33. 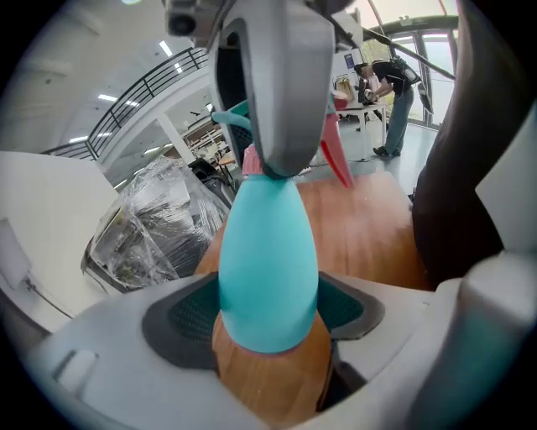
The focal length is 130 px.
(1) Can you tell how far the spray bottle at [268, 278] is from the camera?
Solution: 0.056 m
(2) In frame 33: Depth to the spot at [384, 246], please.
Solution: 0.195 m
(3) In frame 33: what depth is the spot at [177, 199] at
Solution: 0.434 m
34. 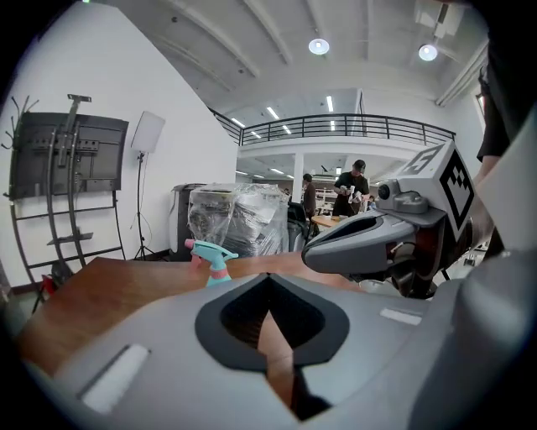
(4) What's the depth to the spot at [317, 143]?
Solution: 3.384 m
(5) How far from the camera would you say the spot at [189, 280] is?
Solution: 0.328 m
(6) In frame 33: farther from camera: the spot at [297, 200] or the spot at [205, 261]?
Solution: the spot at [205, 261]
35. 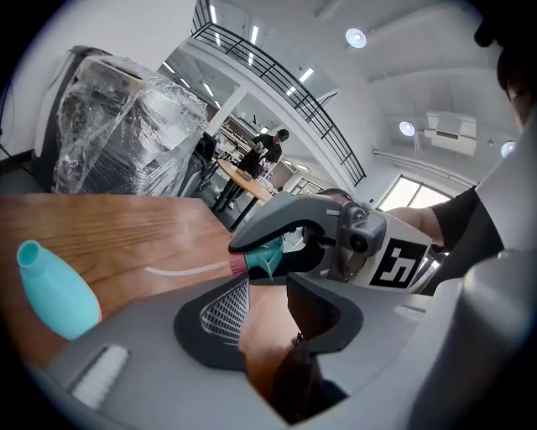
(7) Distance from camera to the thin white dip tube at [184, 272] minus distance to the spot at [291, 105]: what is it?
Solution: -2.735 m
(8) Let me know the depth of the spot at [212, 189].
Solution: 2.434 m
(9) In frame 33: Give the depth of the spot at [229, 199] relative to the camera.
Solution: 1.364 m
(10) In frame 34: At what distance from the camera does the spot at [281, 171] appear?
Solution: 5.152 m
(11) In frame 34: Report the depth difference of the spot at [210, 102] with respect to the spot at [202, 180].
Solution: 1.454 m
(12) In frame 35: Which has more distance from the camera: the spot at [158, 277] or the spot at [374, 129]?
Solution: the spot at [374, 129]
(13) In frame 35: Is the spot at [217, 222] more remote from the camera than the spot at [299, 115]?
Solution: no
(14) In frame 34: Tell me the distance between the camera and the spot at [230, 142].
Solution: 2.349 m
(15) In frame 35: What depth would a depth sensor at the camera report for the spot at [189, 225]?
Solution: 0.353 m
